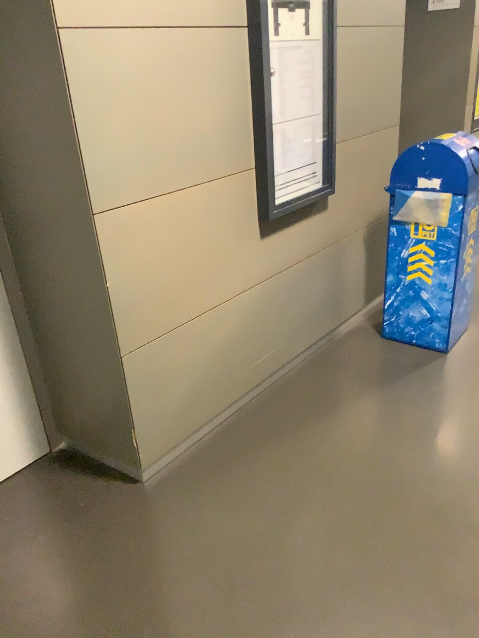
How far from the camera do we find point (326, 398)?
2541 mm

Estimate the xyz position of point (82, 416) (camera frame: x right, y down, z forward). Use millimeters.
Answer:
(-637, 426, 2164)

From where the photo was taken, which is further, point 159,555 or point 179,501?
point 179,501

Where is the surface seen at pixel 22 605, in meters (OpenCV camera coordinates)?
(-0.67, 0.91, 1.64)

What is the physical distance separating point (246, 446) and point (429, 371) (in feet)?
3.49

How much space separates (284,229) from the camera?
2.44 meters

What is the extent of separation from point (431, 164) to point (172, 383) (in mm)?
1590

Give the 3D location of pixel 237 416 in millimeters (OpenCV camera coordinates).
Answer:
(-7, 481, 2447)

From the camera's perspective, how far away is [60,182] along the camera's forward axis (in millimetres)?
1660

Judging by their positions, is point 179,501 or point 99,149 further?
point 179,501

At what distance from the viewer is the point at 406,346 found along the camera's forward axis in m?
2.94

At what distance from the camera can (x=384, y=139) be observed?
3.01 m

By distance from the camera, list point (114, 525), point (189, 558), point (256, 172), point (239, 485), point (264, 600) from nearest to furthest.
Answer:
point (264, 600)
point (189, 558)
point (114, 525)
point (239, 485)
point (256, 172)

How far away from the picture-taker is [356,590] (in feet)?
5.28

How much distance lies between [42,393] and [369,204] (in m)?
2.00

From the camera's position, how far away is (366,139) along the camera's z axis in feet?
9.32

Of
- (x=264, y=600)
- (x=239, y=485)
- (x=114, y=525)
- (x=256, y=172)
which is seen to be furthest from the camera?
(x=256, y=172)

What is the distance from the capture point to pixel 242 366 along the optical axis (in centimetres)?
244

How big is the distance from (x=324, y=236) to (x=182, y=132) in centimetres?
113

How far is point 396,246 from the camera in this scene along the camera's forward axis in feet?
9.13

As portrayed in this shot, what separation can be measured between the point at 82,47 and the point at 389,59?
1917mm

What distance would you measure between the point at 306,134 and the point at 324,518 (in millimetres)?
1601
